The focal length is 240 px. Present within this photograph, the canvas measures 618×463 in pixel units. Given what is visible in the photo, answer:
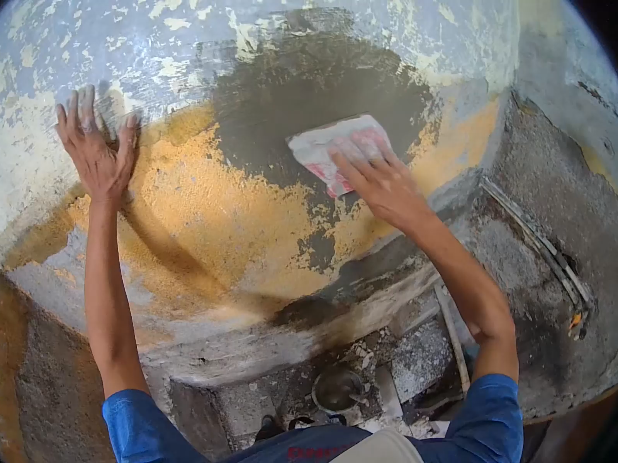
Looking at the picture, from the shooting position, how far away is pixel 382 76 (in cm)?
35.6

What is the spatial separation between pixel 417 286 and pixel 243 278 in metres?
0.914

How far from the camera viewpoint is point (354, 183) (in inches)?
13.07

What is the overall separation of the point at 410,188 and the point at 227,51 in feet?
1.070

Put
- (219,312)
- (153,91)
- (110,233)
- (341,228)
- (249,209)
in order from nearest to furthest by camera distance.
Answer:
(153,91) → (110,233) → (249,209) → (341,228) → (219,312)

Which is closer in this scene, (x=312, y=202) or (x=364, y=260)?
(x=312, y=202)

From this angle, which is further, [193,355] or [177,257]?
[193,355]

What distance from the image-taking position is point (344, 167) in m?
0.342

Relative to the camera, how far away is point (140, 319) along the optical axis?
566mm

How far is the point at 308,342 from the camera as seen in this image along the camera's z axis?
1044mm

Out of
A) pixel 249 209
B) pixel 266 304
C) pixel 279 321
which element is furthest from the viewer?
pixel 279 321

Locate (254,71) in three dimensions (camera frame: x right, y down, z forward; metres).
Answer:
(-0.074, -0.234, 0.283)

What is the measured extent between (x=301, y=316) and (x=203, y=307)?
37.3 centimetres

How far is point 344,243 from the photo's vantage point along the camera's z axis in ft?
2.194

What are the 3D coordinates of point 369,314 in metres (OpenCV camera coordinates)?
(0.310, 0.414, 1.116)

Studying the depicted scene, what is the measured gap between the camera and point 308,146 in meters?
0.371

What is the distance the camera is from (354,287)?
92.0cm

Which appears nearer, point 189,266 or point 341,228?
point 189,266

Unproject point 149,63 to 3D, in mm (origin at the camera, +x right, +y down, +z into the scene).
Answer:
(-209, -233, 206)

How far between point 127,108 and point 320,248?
55.1 centimetres

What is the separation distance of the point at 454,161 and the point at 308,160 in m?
0.518

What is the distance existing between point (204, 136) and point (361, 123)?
0.881 feet

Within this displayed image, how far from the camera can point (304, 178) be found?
0.464 metres
